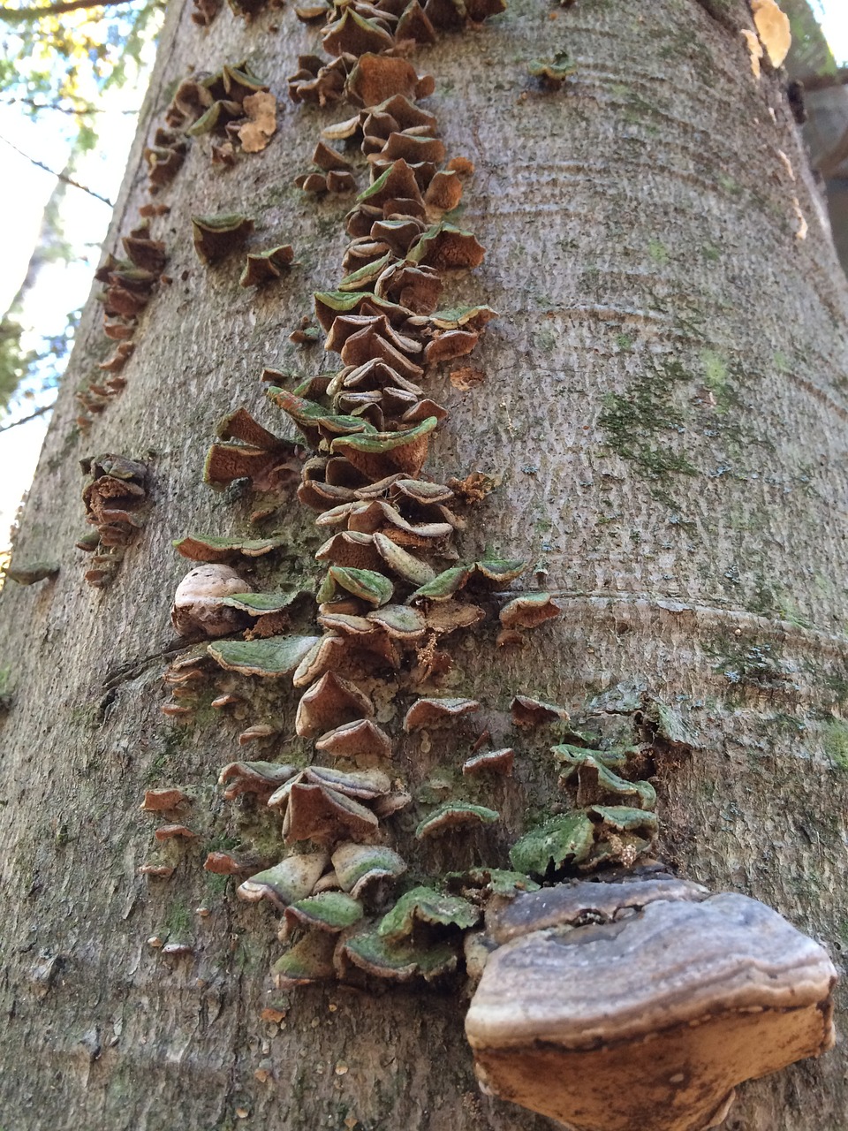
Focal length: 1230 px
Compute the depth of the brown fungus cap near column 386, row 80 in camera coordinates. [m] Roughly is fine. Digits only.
0.63
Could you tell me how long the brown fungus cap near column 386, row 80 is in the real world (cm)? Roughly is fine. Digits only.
4
